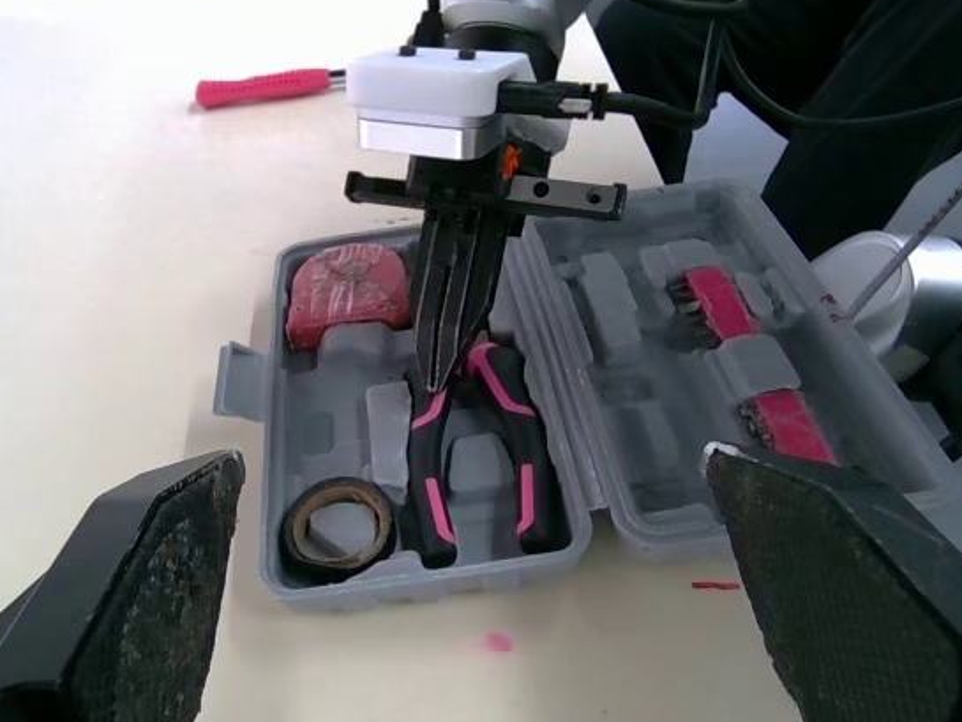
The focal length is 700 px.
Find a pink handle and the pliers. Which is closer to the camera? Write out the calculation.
Pink handle: pixel (293, 83), depth: about 49.8 cm
Pliers: pixel (493, 366), depth: about 28.6 cm
Compare the depths: 28.6 < 49.8
Answer: pliers
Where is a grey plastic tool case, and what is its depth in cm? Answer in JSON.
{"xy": [631, 398], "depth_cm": 28.7}
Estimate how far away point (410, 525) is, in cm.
25.4
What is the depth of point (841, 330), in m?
0.27
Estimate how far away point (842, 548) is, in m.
0.07
